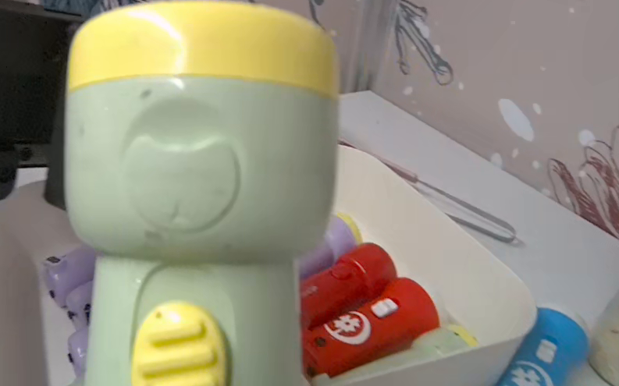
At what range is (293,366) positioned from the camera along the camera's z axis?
8.5 centimetres

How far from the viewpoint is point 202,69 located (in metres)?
0.07

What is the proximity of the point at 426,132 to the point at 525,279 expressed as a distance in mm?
298

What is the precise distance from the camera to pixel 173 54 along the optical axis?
70 mm

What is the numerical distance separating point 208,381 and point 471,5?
801 millimetres

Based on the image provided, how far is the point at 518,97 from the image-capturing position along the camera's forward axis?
0.76 meters

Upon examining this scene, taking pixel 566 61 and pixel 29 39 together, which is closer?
pixel 29 39

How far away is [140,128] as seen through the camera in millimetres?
72

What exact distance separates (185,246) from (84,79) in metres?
0.03

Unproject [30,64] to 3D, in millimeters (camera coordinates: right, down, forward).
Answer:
(-96, -42, 164)

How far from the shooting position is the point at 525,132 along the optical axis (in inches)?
29.85

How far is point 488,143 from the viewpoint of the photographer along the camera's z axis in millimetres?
804

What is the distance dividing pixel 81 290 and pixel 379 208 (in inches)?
11.34

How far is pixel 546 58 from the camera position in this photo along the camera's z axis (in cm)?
72.3

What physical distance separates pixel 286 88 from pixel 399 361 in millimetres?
340

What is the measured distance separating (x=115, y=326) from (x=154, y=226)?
1.6 centimetres

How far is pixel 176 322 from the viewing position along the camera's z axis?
7.3 cm

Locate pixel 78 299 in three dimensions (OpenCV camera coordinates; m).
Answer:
(-0.175, 0.075, 0.374)

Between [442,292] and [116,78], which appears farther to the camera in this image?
[442,292]

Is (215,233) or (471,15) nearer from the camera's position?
(215,233)

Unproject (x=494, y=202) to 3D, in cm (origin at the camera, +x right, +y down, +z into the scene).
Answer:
(20.2, 0.8, 67.3)

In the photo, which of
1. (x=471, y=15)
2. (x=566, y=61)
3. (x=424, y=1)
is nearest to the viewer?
(x=566, y=61)

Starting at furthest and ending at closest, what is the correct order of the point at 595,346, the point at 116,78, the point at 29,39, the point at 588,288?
the point at 588,288
the point at 595,346
the point at 29,39
the point at 116,78
